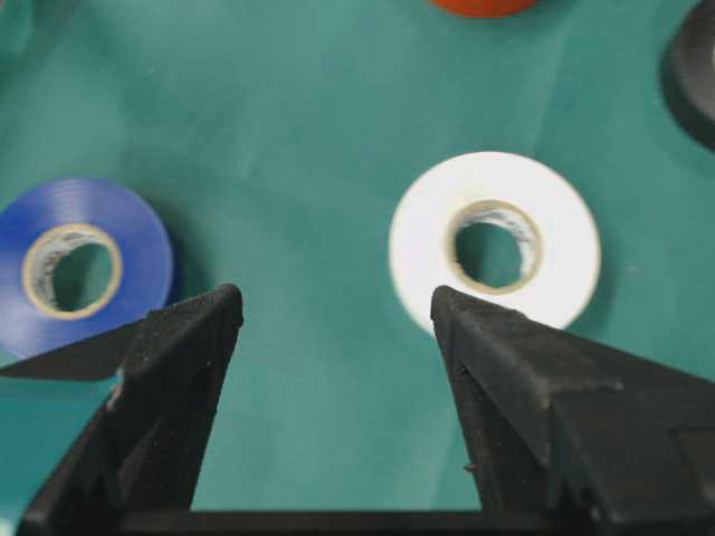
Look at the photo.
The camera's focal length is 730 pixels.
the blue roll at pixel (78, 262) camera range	291 mm
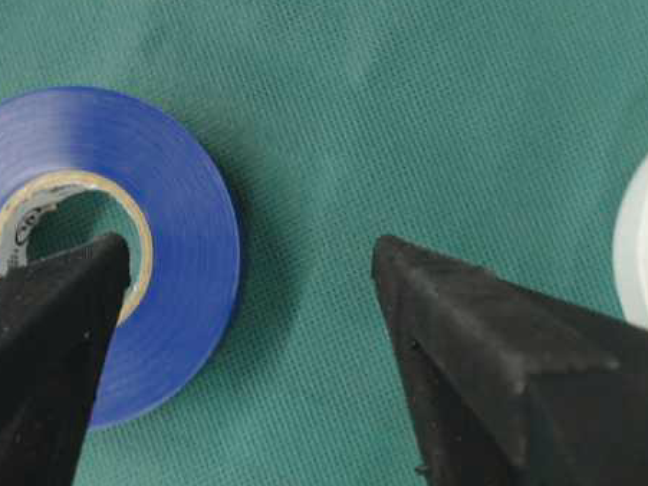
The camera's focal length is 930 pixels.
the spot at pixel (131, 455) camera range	215 mm
